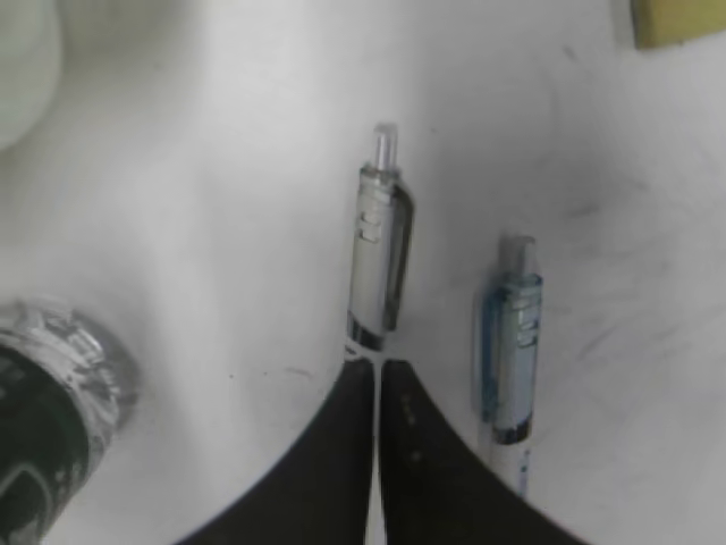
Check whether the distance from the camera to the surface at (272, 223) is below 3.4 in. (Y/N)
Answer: N
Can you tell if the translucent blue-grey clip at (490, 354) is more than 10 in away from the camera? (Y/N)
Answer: N
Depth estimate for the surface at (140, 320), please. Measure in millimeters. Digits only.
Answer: 177
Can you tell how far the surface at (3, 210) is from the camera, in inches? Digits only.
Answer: 6.6
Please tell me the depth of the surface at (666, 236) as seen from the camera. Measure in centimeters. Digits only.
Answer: 16.1
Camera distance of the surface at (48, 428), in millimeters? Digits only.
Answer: 145
